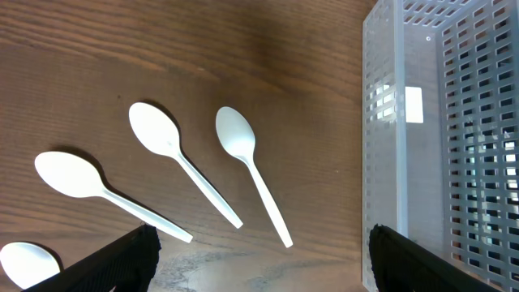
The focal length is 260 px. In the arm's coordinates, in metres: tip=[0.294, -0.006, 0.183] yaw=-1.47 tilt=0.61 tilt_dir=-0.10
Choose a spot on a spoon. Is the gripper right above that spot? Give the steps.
Spoon: pixel (67, 173)
Going straight down, the gripper lands at: (234, 201)
Error right in the image ≈ -0.169 m
Error up in the image ≈ 0.027 m
Image right, in the arm's axes = (cos(yaw), sin(yaw)) = (cos(-1.47), sin(-1.47)) = (0.101, -0.995)
Image up, in the arm's axes = (-sin(yaw), cos(yaw)) = (0.995, 0.101)
Move = error right · image right + error up · image up = -0.169 · (0.101, -0.995) + 0.027 · (0.995, 0.101) = (0.010, 0.171) m
Goal = tip + move = (0.294, -0.006) + (0.010, 0.171) = (0.304, 0.165) m
Length of the move = √(0.010² + 0.171²) = 0.171 m
Lined up (within 0.02 m)? 0.171 ≥ 0.02, so no
